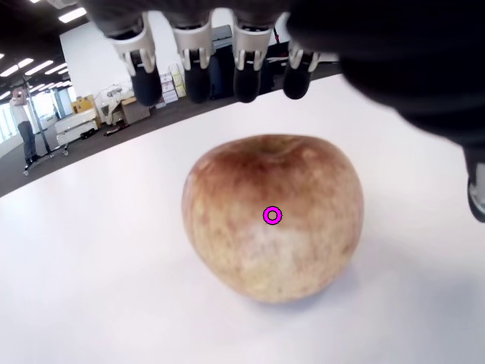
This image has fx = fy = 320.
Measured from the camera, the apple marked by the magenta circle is 9.8 cm away.
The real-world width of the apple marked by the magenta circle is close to 6.8 cm.
